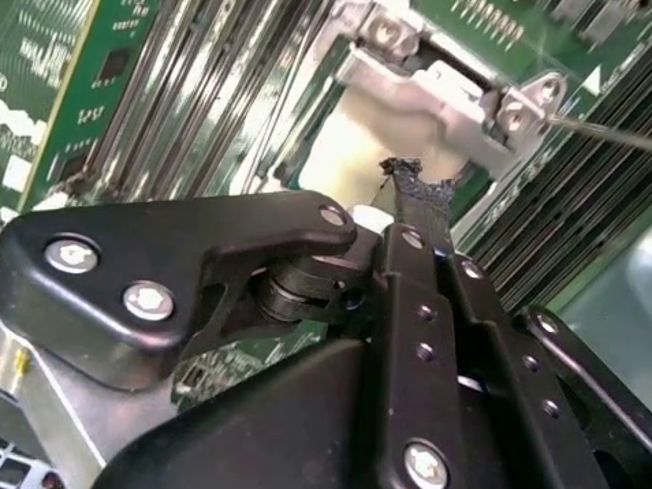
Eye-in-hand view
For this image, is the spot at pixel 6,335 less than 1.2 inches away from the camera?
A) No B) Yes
A
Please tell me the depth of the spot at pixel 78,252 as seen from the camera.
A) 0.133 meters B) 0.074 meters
B
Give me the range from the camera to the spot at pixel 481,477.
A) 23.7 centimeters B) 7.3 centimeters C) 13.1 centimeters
B
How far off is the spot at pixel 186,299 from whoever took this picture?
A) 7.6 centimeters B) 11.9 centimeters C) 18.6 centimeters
A
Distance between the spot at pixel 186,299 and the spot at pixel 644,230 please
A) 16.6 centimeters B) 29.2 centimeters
A
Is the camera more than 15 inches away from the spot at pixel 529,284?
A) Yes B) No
B
